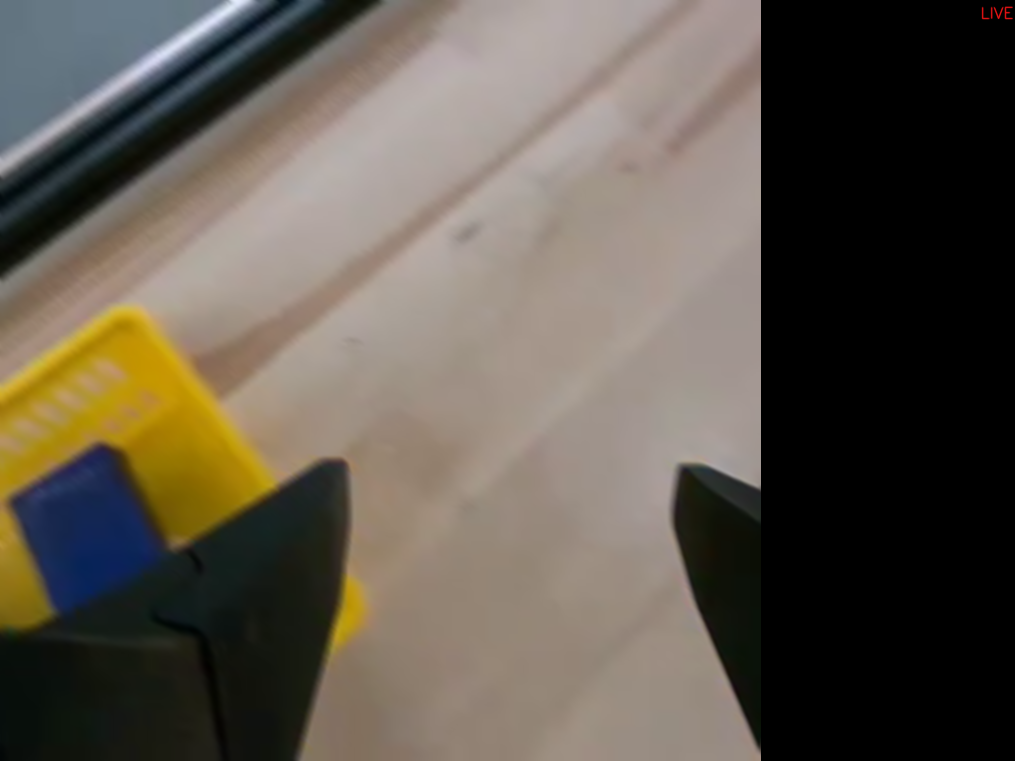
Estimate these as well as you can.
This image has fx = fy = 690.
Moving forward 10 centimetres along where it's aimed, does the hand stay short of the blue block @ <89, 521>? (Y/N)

N.

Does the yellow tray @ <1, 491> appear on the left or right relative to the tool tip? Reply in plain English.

Pretty sure it's left.

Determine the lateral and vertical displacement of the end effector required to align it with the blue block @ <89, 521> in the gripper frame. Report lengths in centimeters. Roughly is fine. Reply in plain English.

Move the gripper 12 centimetres left and 5 centimetres down.

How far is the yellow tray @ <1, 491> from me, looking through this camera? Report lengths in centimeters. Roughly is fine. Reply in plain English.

The yellow tray @ <1, 491> sits about 21 centimetres away.

